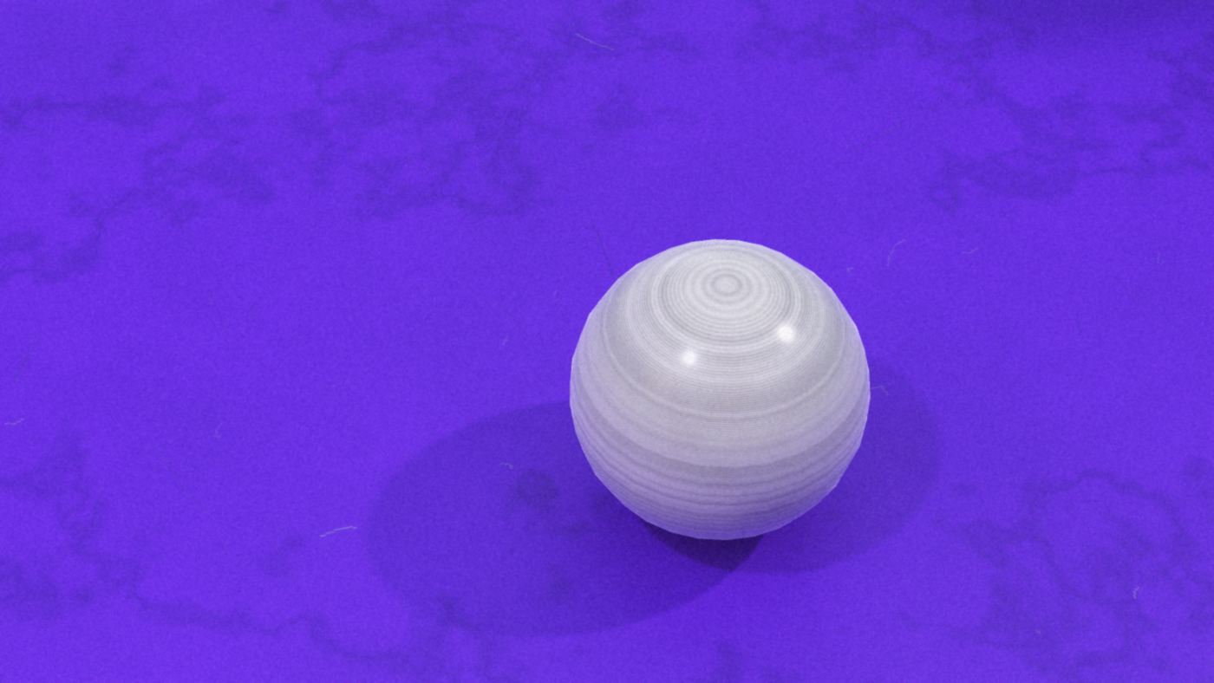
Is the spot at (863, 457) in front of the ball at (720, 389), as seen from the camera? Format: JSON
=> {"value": false}
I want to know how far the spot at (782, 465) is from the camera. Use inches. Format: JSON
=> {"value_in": 15.9}
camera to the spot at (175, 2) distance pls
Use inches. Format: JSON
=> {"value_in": 22.9}
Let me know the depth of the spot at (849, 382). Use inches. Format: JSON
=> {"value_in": 16.2}
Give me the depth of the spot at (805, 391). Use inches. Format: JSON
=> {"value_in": 15.9}
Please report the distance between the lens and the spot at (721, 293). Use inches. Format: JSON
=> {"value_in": 16.0}
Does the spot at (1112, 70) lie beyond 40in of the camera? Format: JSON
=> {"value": false}
